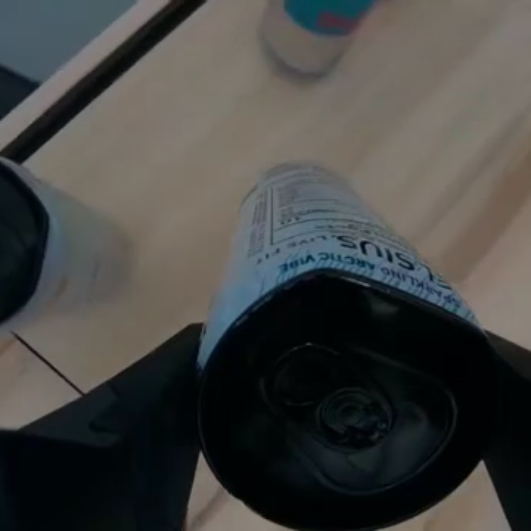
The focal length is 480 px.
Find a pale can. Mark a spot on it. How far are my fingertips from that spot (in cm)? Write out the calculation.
Where the fingertips would meet: at (348, 353), depth ≈ 11.0 cm
Pale can: at (337, 280), depth ≈ 7.9 cm
Ahead = object depth − fingertip depth = 7.9 − 11.0 = -3.1 cm
Right of the fingertips ≈ -0.5 cm
Down from the fingertips ≈ -1.7 cm
Distance = √(ahead² + right² + down²) = √((-3.1)² + (-0.5)² + (-1.7)²) = 3.6 cm
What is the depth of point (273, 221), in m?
0.12
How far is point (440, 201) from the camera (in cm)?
38.0
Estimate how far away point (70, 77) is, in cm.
30.6
